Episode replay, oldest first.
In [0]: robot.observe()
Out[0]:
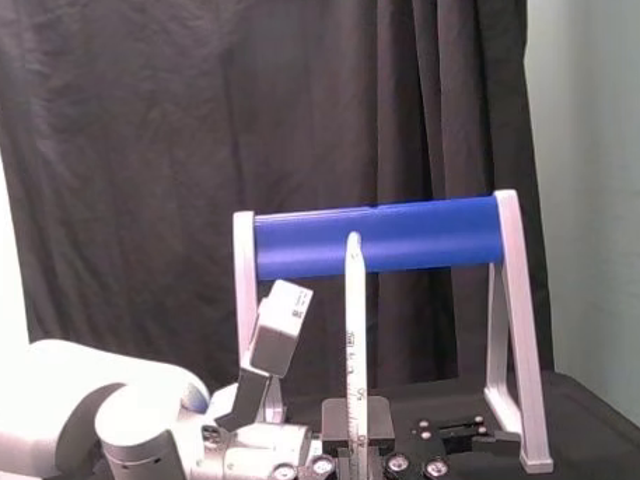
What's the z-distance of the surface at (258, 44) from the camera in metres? 1.24 m
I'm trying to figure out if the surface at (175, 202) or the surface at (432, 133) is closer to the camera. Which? The surface at (432, 133)
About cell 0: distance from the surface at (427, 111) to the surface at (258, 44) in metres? 0.47 m
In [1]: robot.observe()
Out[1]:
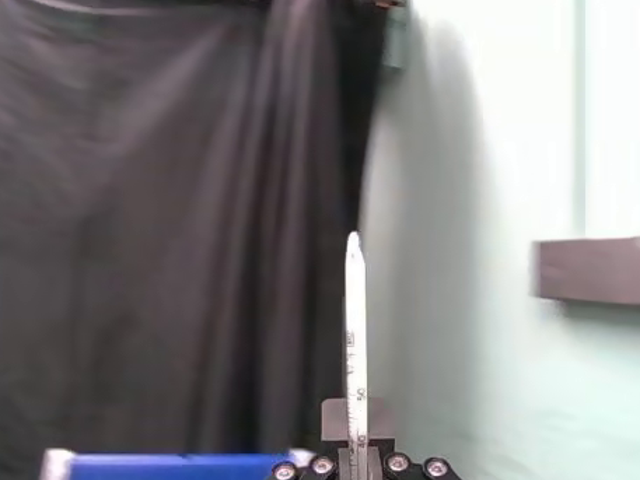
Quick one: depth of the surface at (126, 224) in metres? 1.32 m
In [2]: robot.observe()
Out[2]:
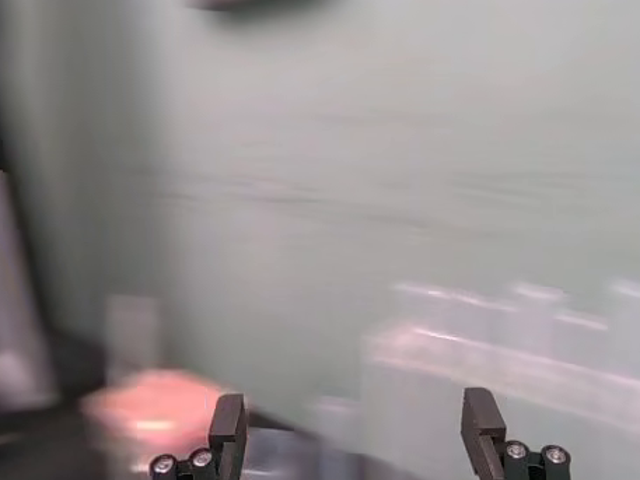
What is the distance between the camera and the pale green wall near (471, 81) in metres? 0.64 m
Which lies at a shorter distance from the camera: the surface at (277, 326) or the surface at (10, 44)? The surface at (277, 326)
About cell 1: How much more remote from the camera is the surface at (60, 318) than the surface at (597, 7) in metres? 0.50 m
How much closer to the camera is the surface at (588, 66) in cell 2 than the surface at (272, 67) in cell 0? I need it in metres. 0.69 m
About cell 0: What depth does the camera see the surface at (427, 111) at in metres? 0.99 m
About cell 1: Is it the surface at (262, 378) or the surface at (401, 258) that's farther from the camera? The surface at (401, 258)
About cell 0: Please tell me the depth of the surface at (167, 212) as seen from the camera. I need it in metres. 1.36 m
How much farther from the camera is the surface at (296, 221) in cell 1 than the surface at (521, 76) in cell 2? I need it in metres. 0.44 m
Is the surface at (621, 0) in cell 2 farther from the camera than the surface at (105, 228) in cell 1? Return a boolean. False
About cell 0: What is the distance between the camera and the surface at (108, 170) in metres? 1.39 m
